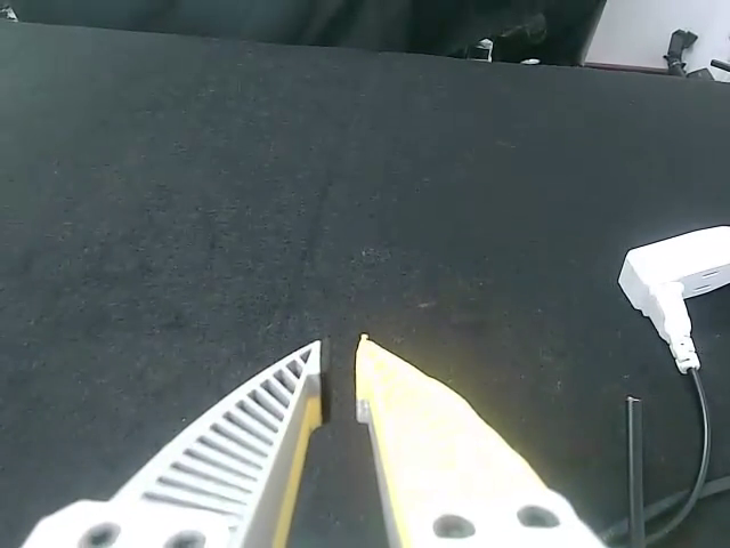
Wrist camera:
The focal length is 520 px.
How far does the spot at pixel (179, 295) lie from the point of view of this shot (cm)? Around 25.8 cm
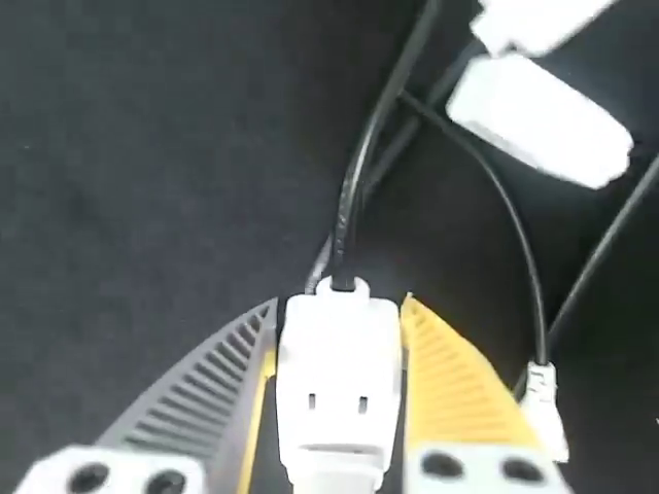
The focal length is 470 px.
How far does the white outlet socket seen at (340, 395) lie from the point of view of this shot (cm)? Around 11.7 cm
